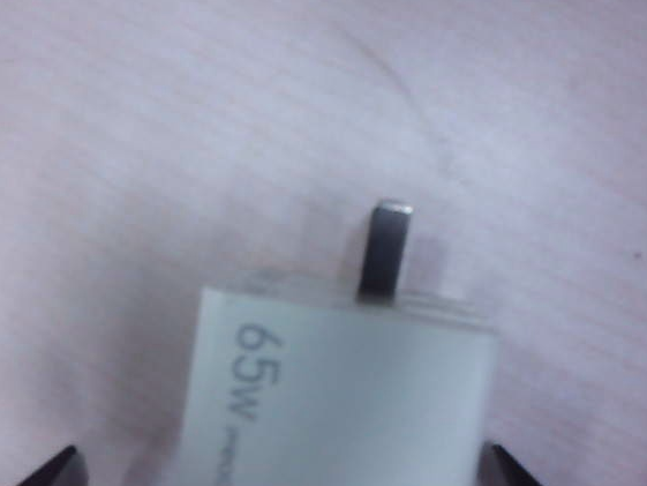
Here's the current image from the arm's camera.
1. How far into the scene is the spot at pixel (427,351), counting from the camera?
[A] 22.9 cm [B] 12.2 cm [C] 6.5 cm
[C] 6.5 cm
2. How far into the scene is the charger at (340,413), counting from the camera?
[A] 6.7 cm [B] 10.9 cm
[A] 6.7 cm
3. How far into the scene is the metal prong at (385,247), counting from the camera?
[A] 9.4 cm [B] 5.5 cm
[A] 9.4 cm
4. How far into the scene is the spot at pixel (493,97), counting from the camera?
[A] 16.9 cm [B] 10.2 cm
[B] 10.2 cm
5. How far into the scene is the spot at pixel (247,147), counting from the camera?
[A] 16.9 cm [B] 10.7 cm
[B] 10.7 cm
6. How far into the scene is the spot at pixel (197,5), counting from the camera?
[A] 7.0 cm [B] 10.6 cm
[B] 10.6 cm
